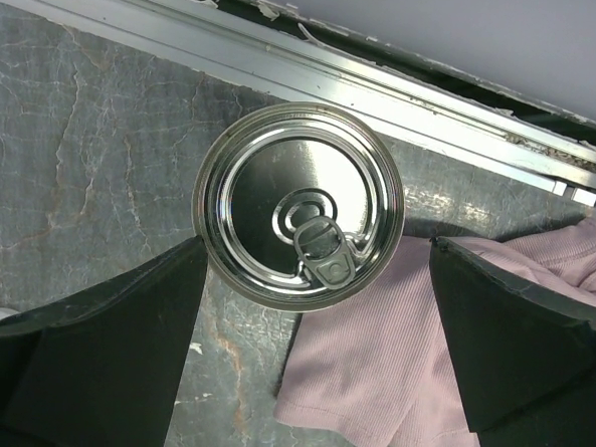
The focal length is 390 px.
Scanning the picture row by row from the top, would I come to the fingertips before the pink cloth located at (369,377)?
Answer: yes
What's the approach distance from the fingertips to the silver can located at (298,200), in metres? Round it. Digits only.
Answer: 0.02
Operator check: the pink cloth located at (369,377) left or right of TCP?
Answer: right
